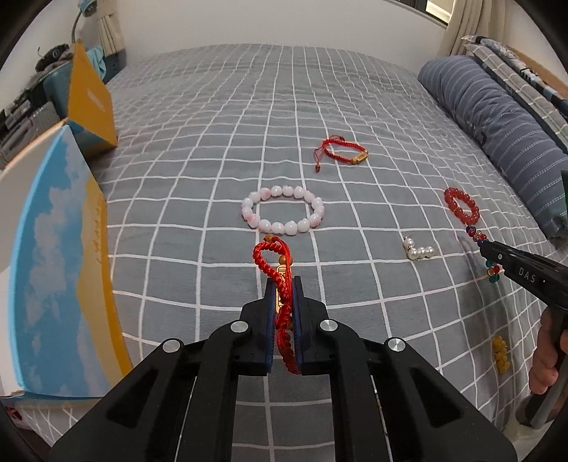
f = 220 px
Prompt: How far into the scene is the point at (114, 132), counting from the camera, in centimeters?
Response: Roughly 29.3 centimeters

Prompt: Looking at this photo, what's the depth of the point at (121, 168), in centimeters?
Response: Roughly 24.8 centimeters

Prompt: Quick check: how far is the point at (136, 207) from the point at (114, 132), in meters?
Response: Roughly 0.246 meters

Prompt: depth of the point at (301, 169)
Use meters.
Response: Roughly 0.259 meters

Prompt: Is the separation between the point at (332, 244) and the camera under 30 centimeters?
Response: Yes

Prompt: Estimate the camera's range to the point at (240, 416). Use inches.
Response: Roughly 4.3 inches

